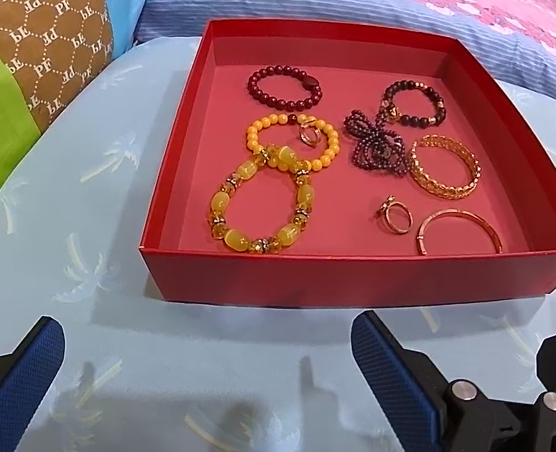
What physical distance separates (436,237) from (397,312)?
5.7cm

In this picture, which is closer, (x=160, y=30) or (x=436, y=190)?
(x=436, y=190)

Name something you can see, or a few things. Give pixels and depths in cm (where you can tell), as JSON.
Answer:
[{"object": "black bead bracelet", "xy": [413, 103]}, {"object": "gold ring", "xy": [395, 214]}, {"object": "tangled purple bead strand", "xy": [372, 145]}, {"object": "large amber bead bracelet", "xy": [259, 208]}, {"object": "shallow red box", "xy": [353, 279], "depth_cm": 15.5}, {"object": "thin gold bangle", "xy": [459, 232]}]

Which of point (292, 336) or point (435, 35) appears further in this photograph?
point (435, 35)

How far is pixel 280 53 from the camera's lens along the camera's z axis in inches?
12.06

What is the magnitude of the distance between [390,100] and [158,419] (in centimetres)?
28.2

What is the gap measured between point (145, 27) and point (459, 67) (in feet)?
1.285

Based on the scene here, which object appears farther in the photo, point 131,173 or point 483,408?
point 131,173

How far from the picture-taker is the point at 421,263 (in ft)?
0.473

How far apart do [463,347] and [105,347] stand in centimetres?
18.5

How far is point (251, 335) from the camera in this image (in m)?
0.171

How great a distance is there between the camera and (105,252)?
191mm

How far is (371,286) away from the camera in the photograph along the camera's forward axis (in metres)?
0.161

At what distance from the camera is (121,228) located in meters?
0.202

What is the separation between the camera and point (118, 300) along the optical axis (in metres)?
0.175

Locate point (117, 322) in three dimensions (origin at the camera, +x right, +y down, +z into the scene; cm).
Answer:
(-8.0, 5.0, 16.8)

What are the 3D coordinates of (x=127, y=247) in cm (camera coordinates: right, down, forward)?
(-8.5, 1.3, 19.4)

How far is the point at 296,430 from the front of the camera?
0.145 meters
